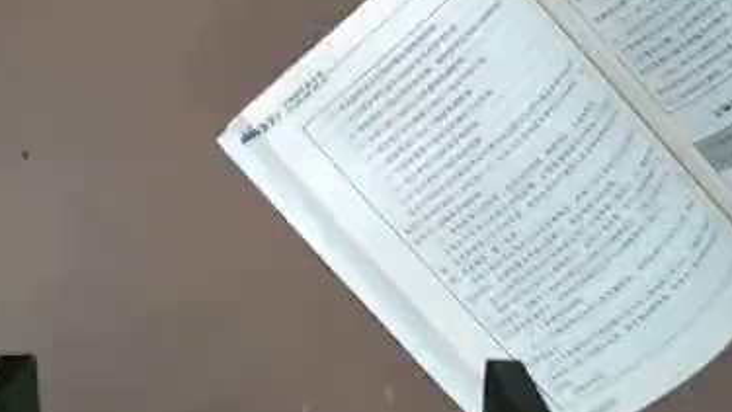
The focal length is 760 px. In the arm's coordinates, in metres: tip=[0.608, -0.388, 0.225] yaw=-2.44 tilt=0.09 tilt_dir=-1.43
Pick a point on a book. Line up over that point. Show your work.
Book: at (639, 84)
Spot straight below the gripper: (277, 199)
Error right in the picture ≈ 0.177 m
Error up in the picture ≈ 0.057 m
Picture right, in the arm's axes = (cos(yaw), sin(yaw)) = (cos(-2.44), sin(-2.44)) = (-0.764, -0.645)
Picture up, in the arm's axes = (-sin(yaw), cos(yaw)) = (0.645, -0.764)
Move = error right · picture right + error up · picture up = 0.177 · (-0.764, -0.645) + 0.057 · (0.645, -0.764) = (-0.098, -0.158) m
Target = tip + move = (0.608, -0.388) + (-0.098, -0.158) = (0.510, -0.546) m
Length of the move = √((-0.098)² + (-0.158)²) = 0.186 m
Lined up before the move (within 0.02 m)? 0.186 ≥ 0.02, so no
